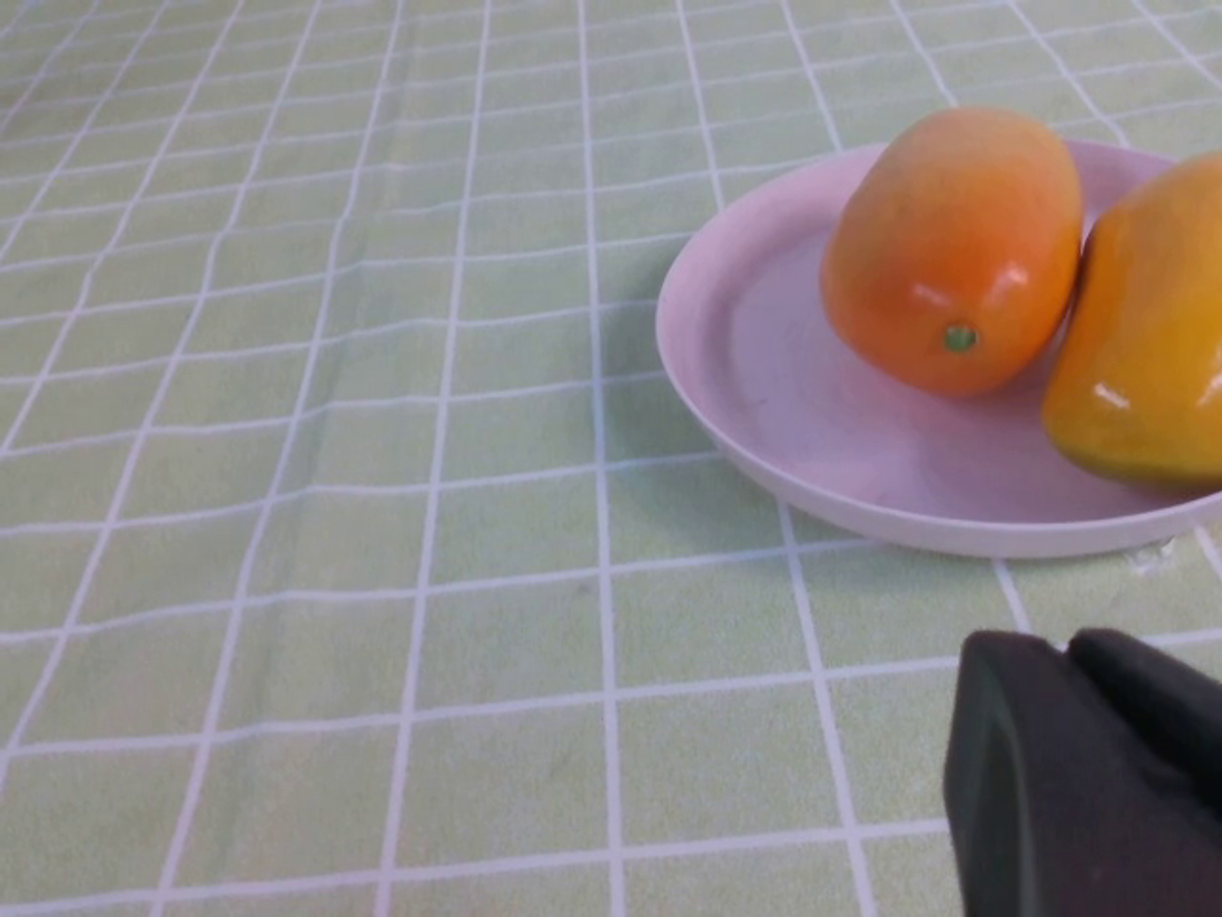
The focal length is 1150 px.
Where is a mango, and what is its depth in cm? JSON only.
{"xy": [948, 268], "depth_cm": 27.5}
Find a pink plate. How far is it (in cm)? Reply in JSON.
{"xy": [902, 467], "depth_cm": 30.6}
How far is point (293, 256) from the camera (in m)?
0.437
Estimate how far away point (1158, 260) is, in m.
0.270
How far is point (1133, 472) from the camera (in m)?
0.267
